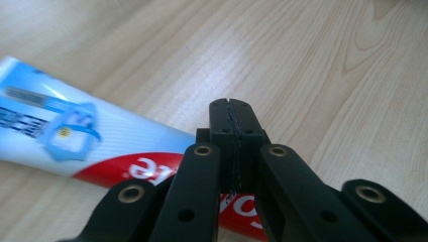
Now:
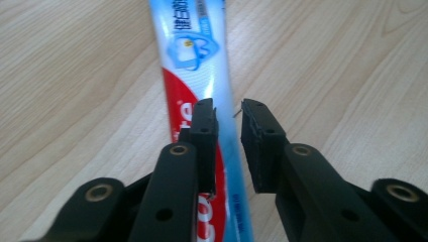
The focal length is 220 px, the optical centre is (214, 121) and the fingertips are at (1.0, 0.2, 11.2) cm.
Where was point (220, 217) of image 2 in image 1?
out of view
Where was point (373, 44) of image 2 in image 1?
[335, 84]
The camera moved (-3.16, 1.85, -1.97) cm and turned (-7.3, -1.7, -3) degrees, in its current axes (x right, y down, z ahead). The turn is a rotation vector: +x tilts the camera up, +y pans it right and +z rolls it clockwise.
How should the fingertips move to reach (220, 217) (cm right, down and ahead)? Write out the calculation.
Match in image 1: out of view, so can't triangulate
Depth by eye ≈ 11.9 cm
Right of the camera = (x - centre x) * depth / focal length = (220 - 214) * 11.9 / 220 = 0.3 cm
Down from the camera = (y - centre y) * depth / focal length = (217 - 121) * 11.9 / 220 = 5.2 cm
Offset = (right, down, depth) - fingertips = (0.3, 5.2, 11.9) - (1.0, 0.2, 11.2) = (-0.7, 5.0, 0.7) cm
Would the fingertips close on that exact spot? no
